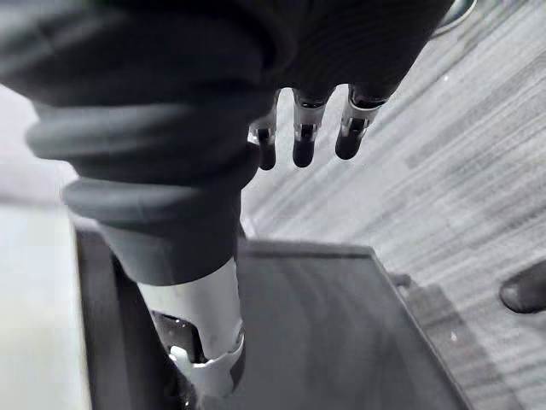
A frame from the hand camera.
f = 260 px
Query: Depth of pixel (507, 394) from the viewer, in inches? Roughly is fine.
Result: 18 in
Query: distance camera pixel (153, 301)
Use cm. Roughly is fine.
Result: 7 cm
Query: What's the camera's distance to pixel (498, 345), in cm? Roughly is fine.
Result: 49 cm
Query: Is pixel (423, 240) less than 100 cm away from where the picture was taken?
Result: yes
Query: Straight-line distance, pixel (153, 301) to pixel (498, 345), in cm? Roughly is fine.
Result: 68 cm
